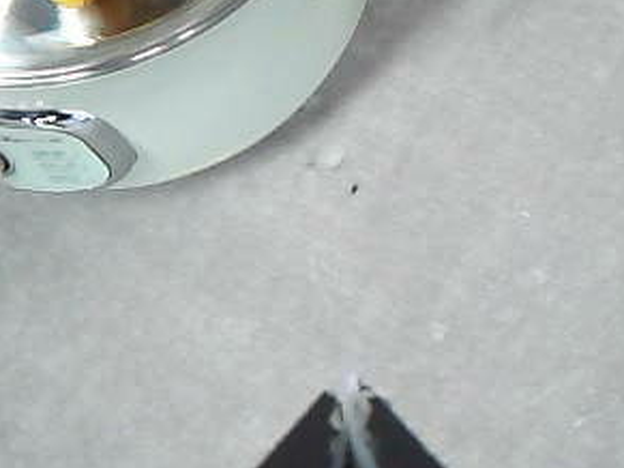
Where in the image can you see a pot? (x=149, y=93)
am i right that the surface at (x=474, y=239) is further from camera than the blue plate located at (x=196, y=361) Can't see any blue plate.
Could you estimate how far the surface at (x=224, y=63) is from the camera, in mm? 354
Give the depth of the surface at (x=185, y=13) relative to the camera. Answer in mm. 327
